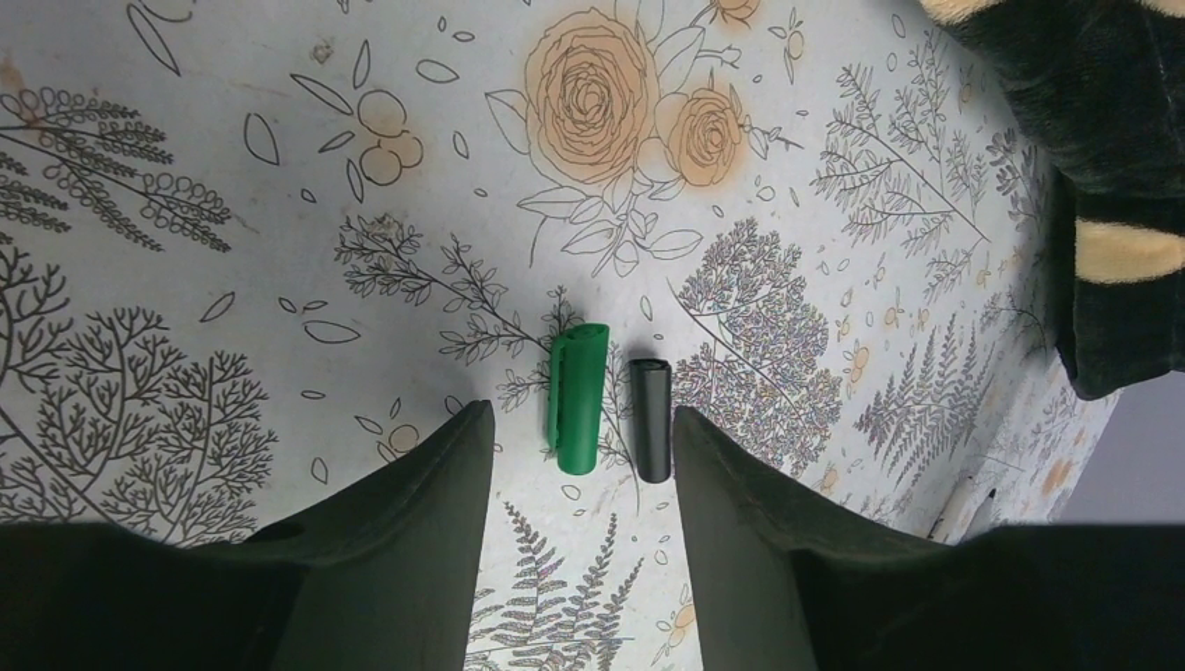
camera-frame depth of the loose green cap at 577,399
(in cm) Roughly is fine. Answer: approx. 16 cm
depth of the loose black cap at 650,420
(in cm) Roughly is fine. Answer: approx. 18 cm
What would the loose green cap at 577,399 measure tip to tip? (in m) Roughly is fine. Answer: approx. 0.04 m
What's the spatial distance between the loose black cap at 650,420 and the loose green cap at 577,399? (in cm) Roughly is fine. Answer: approx. 3 cm
